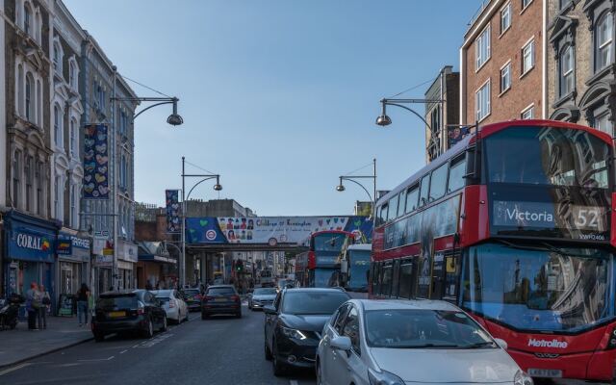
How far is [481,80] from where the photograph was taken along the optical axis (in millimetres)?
34875

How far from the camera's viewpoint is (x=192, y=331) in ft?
80.2

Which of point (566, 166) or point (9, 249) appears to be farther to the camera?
point (9, 249)

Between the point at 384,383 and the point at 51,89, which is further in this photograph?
the point at 51,89

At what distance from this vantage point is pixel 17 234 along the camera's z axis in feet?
90.7

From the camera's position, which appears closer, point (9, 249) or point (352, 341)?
point (352, 341)

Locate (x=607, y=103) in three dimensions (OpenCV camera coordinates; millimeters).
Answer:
(8529, -2533, 20484)

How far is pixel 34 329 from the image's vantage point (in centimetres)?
2497

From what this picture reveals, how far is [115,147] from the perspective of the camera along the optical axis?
31.0 meters

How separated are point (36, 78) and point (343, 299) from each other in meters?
22.1

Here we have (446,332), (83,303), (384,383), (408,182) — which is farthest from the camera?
(83,303)

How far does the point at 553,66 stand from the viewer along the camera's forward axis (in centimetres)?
2553

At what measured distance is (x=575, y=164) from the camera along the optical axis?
35.3 ft

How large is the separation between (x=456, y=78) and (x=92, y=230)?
2354cm

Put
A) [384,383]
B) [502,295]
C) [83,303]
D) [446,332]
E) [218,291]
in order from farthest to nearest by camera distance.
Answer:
1. [218,291]
2. [83,303]
3. [502,295]
4. [446,332]
5. [384,383]

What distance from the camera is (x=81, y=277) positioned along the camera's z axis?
1511 inches

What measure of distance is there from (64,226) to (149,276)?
85.5 feet

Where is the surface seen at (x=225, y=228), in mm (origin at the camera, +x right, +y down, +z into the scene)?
(-6597, 2893, 57719)

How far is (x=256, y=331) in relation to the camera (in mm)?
23438

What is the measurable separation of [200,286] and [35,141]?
31.0 metres

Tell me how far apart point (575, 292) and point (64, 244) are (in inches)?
1058

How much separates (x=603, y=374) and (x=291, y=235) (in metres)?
48.8

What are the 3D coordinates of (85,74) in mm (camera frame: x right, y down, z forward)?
(-11827, -6258, 38219)
